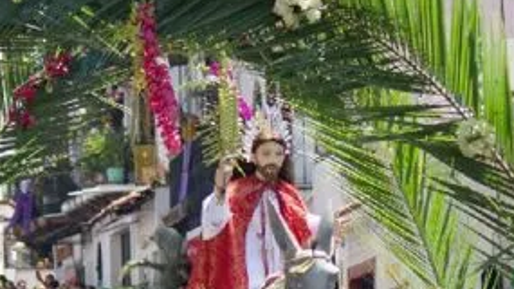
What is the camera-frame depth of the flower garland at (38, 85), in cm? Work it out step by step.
Opposite edges: (65, 50), (12, 125)
Actual span across the view ≈ 35.0 cm
Span in pixels = √((65 − 12)² + (125 − 50)²) = 92 px
Focal length ≈ 3000 px
Distance = focal length × actual span ÷ span in pixels = 3000 × 35.0 ÷ 92 = 1141.3 cm
